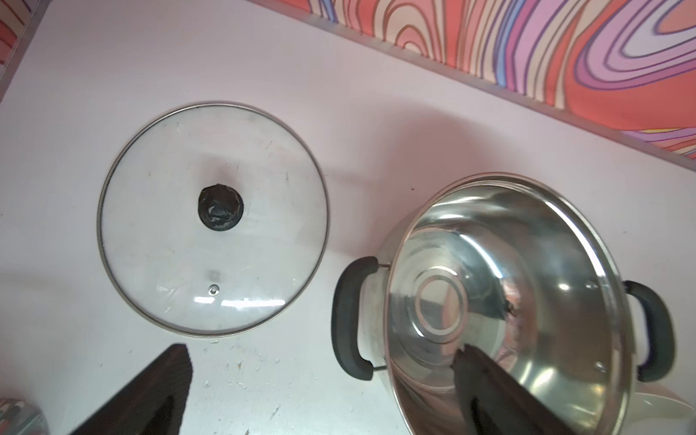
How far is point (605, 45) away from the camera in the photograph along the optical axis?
40.2cm

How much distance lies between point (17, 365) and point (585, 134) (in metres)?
0.78

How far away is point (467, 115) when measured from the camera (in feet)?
1.44

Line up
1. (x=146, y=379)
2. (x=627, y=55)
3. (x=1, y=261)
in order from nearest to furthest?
(x=146, y=379) → (x=1, y=261) → (x=627, y=55)

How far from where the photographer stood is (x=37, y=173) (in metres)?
0.27

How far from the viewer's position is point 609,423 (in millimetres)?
296

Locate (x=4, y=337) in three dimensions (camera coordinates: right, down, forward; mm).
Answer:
(-320, 105, 248)

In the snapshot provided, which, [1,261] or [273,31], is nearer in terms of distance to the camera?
[1,261]

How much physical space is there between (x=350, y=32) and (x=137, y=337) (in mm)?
449

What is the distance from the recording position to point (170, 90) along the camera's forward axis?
0.32 meters

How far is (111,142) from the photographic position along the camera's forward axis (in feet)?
0.96

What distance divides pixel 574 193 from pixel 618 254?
11.2 centimetres

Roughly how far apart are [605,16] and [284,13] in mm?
401

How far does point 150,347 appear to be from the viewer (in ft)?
0.93

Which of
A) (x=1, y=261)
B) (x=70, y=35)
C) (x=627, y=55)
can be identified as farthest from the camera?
(x=627, y=55)

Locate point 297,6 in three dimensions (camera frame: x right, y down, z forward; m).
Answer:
(-0.074, -0.283, 0.393)

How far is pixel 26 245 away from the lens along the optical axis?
259mm

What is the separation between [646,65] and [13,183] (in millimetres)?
781

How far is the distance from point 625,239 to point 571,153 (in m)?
0.15

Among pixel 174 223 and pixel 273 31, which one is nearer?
pixel 174 223

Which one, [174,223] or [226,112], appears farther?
[226,112]

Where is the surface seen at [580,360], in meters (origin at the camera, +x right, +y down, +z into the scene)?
(0.241, 0.139, 0.334)

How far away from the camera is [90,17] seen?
0.978 ft
